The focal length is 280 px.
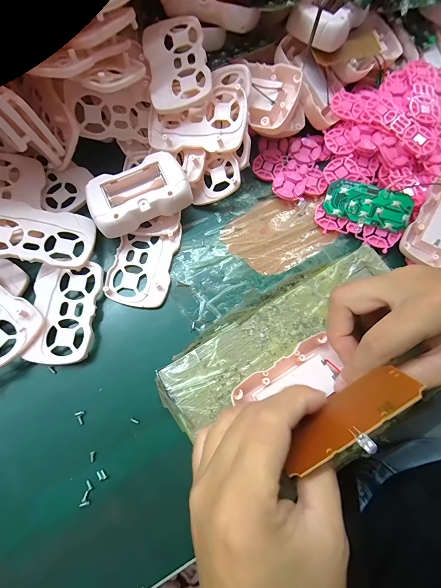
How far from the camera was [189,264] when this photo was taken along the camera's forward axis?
25.3cm

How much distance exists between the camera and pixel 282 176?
273 millimetres

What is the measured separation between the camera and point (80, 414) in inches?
8.51

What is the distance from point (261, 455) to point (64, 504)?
0.557 ft

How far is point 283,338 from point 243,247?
0.095 meters

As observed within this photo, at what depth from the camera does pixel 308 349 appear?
210 millimetres

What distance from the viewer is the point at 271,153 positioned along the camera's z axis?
28.6 cm

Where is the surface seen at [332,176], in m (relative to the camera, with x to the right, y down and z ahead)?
(0.109, -0.115, 0.271)

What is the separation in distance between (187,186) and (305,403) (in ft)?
0.625

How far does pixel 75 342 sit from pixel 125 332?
0.039 meters

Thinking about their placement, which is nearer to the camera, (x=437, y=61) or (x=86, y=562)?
(x=86, y=562)

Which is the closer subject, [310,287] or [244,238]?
[310,287]

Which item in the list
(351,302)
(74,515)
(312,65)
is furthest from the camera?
(312,65)

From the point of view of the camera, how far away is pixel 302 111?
0.279 meters

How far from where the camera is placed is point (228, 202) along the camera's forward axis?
274 millimetres

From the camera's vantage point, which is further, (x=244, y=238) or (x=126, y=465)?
(x=244, y=238)

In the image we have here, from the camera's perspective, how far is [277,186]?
269mm

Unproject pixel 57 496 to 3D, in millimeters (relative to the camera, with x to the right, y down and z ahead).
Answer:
(-116, 144, 197)

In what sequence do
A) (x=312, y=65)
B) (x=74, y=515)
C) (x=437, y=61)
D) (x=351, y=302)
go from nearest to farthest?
(x=351, y=302) → (x=74, y=515) → (x=312, y=65) → (x=437, y=61)

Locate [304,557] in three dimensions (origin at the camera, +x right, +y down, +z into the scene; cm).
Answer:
(3.3, 10.2, 10.8)

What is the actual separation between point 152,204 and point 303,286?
0.143m

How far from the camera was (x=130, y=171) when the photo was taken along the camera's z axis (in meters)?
0.240

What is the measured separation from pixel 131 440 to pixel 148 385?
41mm
